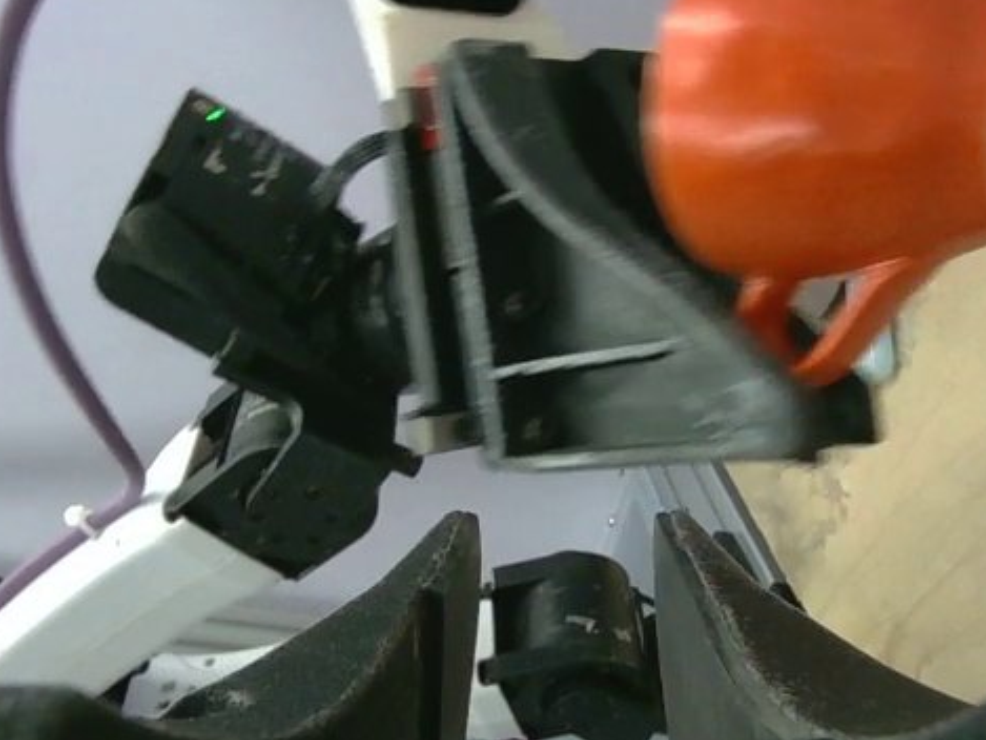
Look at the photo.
Are you pointing at the orange mug closely enough that the miss is under 31 mm?
[A] Yes
[B] No
-> [B]
How far must the arm move sideways so the gripper is aligned with the handle?
[A] right: 54 mm
[B] left: 54 mm
-> [A]
How much does the wrist need to advance for the fingertips to be even with the orange mug?
[A] 54 mm
[B] 37 mm
-> [B]
